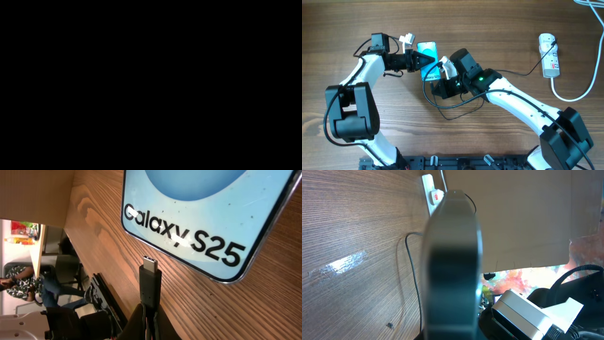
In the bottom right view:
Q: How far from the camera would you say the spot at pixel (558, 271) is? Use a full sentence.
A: Looking through the camera, the spot at pixel (558, 271) is about 196.2 cm away.
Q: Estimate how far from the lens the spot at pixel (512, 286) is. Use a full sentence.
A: The spot at pixel (512, 286) has a depth from the camera of 207.5 cm.
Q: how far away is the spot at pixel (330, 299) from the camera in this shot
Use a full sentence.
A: The spot at pixel (330, 299) is at a depth of 18.1 cm.
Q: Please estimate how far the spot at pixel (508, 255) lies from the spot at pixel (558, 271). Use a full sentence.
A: A straight line from the spot at pixel (508, 255) to the spot at pixel (558, 271) would be 151.6 cm long.
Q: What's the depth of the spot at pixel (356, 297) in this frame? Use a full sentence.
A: Measured from the camera, the spot at pixel (356, 297) is 21.6 cm away.
